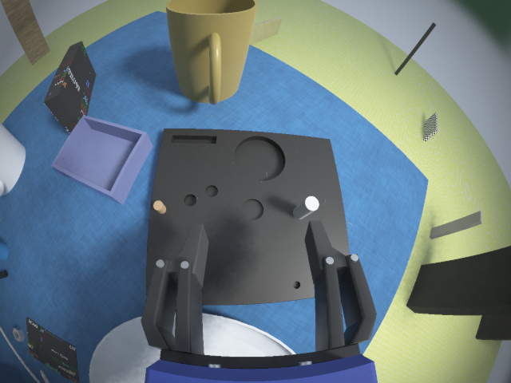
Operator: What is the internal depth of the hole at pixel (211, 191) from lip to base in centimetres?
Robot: 0.5
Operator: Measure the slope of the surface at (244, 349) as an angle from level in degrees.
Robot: 0
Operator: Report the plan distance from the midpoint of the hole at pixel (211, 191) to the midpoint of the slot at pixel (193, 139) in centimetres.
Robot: 6.0
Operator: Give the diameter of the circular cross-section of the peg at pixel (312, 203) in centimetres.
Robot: 1.2
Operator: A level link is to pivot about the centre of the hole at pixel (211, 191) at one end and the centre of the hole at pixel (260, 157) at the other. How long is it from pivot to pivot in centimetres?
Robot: 6.0
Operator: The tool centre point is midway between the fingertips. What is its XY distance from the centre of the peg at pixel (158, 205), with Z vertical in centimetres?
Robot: 8.1
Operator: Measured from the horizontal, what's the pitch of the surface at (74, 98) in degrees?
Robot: 90
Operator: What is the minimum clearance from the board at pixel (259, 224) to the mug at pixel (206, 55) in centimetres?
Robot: 2.6
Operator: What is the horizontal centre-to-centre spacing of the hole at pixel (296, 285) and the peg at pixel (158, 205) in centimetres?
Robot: 13.7
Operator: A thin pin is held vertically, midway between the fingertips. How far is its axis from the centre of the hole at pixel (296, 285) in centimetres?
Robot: 5.9
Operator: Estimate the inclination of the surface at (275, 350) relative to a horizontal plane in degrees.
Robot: 23
